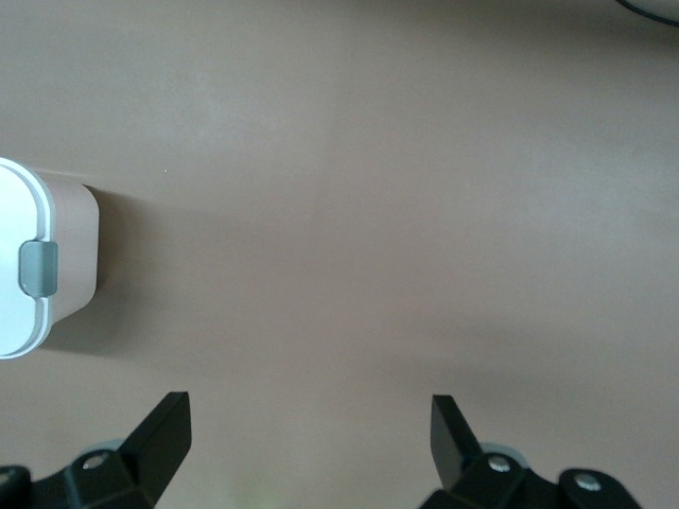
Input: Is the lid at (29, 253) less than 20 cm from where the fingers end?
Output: No.
